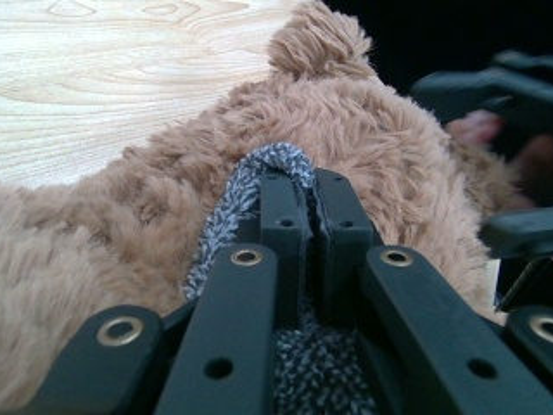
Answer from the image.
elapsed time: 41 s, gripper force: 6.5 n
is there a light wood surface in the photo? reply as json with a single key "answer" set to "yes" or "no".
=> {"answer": "yes"}
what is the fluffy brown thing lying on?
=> a light wood surface
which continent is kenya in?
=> kenya is in africa.
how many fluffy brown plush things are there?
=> just one
At what distance from the camera does the spot at (7, 70) appear? Roughly is fine. Don't use digits.
=> nineteen centimetres
Estimate the camera's range to the spot at (33, 45). Roughly is fine. Don't use digits.
=> twenty centimetres
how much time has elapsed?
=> 41 s
